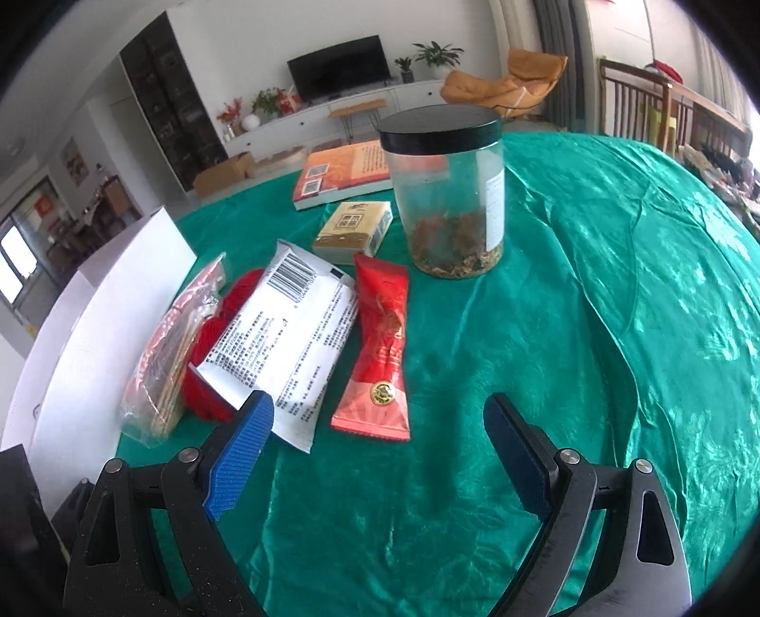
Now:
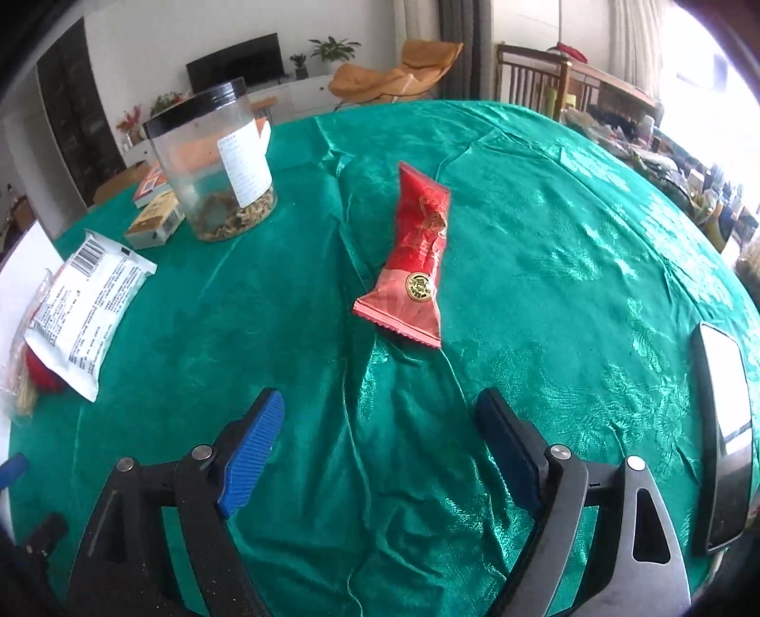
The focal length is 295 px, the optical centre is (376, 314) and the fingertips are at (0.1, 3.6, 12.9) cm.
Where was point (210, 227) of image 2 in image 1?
[434, 259]
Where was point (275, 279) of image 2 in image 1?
[538, 338]
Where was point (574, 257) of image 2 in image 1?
[725, 337]
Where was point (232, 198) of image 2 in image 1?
[476, 238]
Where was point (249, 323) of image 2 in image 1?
[527, 385]
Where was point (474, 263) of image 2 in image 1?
[674, 340]
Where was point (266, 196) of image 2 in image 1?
[502, 240]
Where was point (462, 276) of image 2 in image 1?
[670, 352]
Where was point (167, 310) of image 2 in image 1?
[411, 353]
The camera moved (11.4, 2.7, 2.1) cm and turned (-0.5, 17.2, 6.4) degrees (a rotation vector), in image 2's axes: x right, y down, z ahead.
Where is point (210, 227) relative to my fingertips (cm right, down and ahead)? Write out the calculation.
In image 1: (434, 259)
Lens distortion: too large to triangulate
Depth by eye ≈ 20.1 cm
Right of the camera ≈ -13.2 cm
Down from the camera ≈ -7.0 cm
Offset = (right, down, depth) − fingertips = (-13.2, -7.0, 20.1) − (0.1, 3.6, 12.9) = (-13.3, -10.6, 7.2) cm
Is that point where the fingertips would close? no
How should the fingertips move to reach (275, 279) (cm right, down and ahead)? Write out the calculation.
In image 1: (538, 338)
Lens distortion: too large to triangulate
Depth by eye ≈ 17.3 cm
Right of the camera ≈ -6.2 cm
Down from the camera ≈ -2.2 cm
Offset = (right, down, depth) − fingertips = (-6.2, -2.2, 17.3) − (0.1, 3.6, 12.9) = (-6.3, -5.8, 4.4) cm
Is that point where the fingertips would close? no
